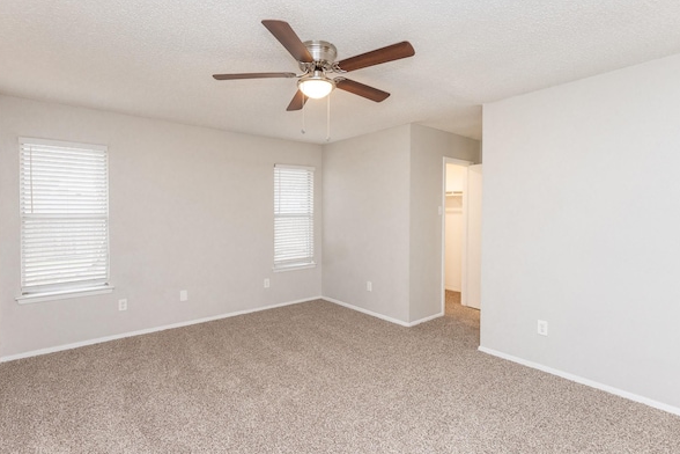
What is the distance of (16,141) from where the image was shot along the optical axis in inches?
129

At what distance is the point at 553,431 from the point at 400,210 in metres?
2.63

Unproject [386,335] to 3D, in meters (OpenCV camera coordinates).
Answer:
(0.52, 1.20, 4.00)

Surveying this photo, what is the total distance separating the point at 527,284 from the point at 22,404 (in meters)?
4.05

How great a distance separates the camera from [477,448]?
2.09 meters

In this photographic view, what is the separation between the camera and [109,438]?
2.17 meters

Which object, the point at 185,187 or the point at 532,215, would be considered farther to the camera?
the point at 185,187

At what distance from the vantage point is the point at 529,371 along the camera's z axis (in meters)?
3.11

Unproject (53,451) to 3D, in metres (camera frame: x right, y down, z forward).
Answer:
(-1.63, 1.28, 2.05)

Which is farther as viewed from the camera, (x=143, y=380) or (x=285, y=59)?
(x=143, y=380)

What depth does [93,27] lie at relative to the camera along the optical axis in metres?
2.05

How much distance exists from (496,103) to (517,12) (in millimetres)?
1568

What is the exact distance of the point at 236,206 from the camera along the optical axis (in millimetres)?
4742

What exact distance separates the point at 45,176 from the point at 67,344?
5.48ft

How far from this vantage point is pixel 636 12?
6.28 feet

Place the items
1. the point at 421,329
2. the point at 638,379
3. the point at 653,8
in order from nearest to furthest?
the point at 653,8
the point at 638,379
the point at 421,329

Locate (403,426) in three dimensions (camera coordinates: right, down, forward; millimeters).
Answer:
(400, 1270, 2304)

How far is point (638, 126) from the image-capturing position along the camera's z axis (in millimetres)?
2590

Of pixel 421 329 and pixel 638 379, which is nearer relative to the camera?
pixel 638 379

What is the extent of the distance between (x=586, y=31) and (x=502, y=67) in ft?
1.90

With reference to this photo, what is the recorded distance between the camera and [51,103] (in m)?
3.44

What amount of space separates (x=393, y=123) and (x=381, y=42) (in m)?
2.02

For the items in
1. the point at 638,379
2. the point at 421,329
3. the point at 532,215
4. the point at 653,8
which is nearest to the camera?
the point at 653,8
